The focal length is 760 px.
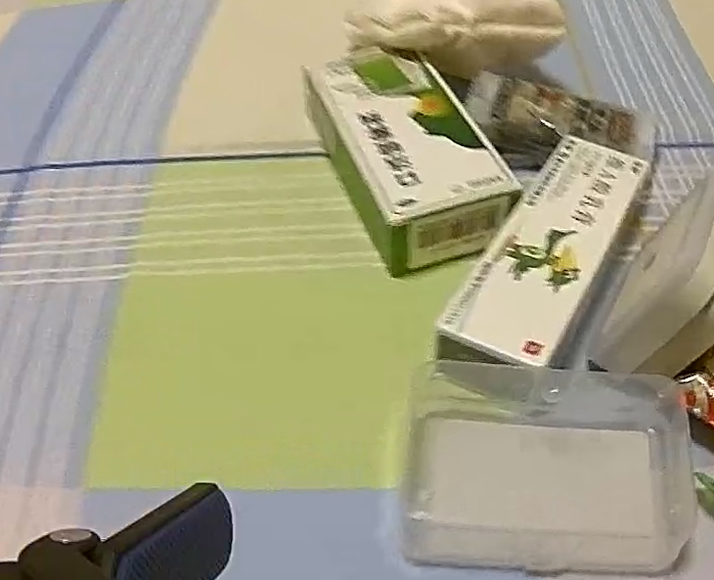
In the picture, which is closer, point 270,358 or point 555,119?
point 270,358

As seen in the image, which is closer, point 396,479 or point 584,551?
point 584,551

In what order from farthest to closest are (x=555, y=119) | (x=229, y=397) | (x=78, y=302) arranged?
(x=555, y=119) > (x=78, y=302) > (x=229, y=397)

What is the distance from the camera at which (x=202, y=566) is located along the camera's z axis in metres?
0.125

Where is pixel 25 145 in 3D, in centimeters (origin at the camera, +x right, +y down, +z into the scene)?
(-17.5, -7.4, 36.9)

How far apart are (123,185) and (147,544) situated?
0.854 feet

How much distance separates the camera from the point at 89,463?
0.247m

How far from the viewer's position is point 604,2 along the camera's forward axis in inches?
17.31

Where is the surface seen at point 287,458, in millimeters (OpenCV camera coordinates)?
(-23, 55, 246)

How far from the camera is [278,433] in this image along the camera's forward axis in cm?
25.3

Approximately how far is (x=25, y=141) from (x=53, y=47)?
0.094 meters

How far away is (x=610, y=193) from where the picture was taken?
0.288 metres

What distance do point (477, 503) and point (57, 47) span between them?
36.8cm

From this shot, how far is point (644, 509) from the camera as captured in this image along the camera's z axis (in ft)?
0.727

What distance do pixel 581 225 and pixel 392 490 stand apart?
0.121 meters

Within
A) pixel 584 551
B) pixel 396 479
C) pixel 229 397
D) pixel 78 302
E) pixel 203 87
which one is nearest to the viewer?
pixel 584 551

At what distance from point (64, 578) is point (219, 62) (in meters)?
0.358

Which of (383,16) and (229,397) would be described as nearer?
(229,397)

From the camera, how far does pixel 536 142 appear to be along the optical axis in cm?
32.9

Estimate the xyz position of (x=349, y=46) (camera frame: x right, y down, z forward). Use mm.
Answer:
(-7, -134, 408)

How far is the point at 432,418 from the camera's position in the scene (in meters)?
0.253

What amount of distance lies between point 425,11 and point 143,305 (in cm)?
17.7

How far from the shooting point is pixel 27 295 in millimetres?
301
